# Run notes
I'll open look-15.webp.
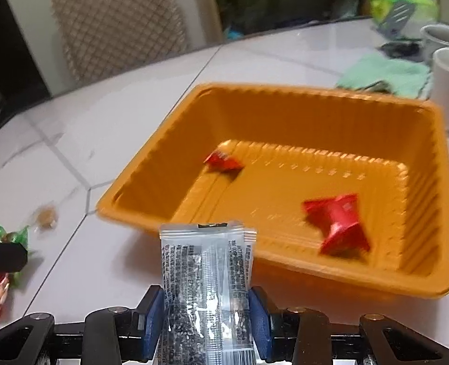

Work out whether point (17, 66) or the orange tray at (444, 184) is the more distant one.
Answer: point (17, 66)
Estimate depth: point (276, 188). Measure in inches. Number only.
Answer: 13.8
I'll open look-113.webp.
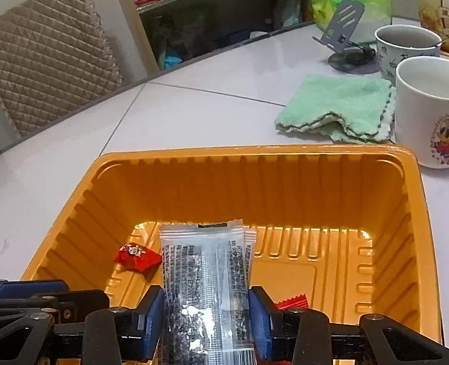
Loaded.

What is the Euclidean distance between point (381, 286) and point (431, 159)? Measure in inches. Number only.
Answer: 5.5
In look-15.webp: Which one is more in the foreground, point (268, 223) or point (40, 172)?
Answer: point (268, 223)
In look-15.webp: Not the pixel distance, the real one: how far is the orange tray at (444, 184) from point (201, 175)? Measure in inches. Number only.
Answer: 9.6
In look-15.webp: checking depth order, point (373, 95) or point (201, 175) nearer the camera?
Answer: point (373, 95)
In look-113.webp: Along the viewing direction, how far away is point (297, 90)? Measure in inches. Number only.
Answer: 16.3
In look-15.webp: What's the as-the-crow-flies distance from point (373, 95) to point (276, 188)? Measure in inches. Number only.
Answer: 5.5
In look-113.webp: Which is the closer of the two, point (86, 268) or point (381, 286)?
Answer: point (381, 286)
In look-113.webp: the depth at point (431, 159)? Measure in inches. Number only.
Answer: 11.2
